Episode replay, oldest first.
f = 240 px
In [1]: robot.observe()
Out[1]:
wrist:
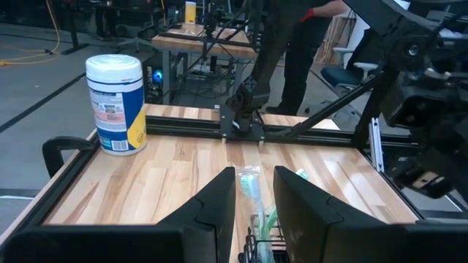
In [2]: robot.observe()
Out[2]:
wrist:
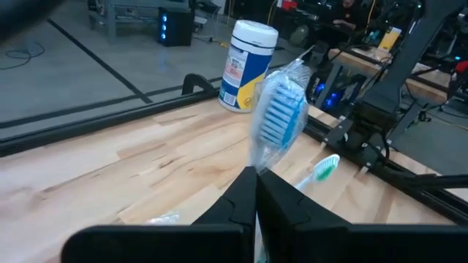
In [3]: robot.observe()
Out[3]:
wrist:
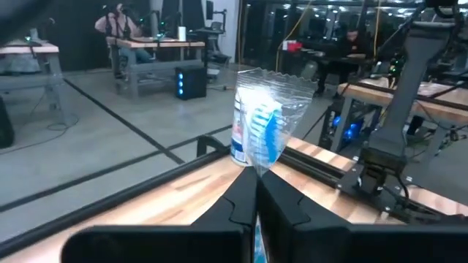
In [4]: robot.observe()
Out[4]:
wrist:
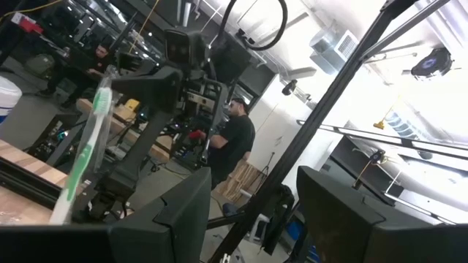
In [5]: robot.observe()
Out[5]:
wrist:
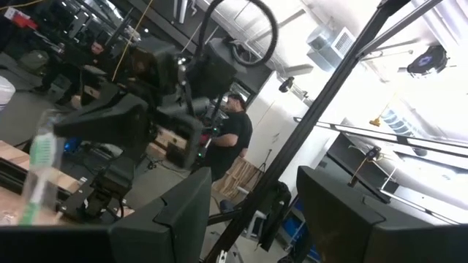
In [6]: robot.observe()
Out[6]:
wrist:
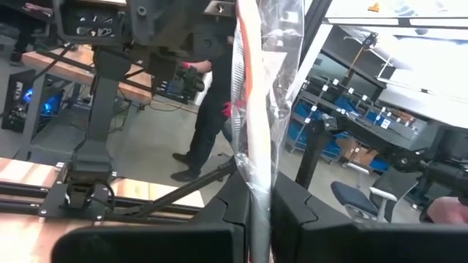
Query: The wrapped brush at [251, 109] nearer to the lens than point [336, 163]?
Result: Yes
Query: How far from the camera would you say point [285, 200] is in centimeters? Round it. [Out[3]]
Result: 7 centimeters
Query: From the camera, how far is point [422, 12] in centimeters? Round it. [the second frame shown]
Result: 47 centimeters
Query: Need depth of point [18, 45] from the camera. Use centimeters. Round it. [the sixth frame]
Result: 337 centimeters
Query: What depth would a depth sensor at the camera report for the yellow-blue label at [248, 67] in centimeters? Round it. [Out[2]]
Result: 56 centimeters
